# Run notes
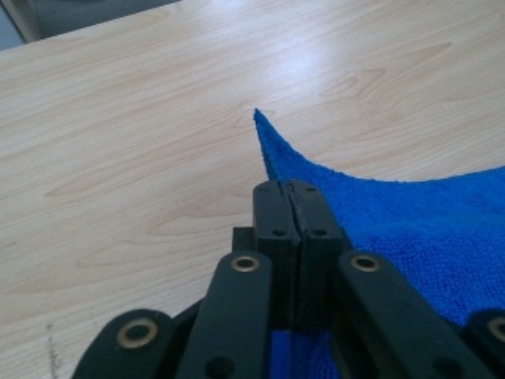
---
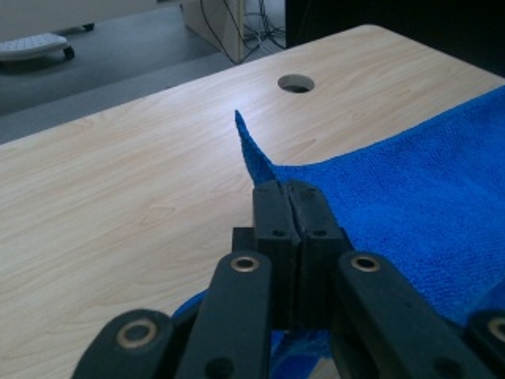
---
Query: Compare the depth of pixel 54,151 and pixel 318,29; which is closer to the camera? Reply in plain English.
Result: Comparing pixel 54,151 and pixel 318,29, the smaller distance from the camera belongs to pixel 54,151.
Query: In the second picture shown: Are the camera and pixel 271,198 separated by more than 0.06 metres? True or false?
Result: true
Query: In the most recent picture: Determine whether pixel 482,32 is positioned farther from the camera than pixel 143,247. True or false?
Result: true
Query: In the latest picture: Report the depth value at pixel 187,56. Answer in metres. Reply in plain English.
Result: Pixel 187,56 lies at roughly 1.731 metres from the camera.
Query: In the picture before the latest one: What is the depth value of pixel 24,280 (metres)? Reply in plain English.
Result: Measured from the camera, pixel 24,280 is 0.175 metres away.
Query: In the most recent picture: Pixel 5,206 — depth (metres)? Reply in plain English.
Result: From the lens, pixel 5,206 is about 0.305 metres away.
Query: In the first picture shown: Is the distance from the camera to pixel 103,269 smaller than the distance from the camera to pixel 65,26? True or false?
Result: true
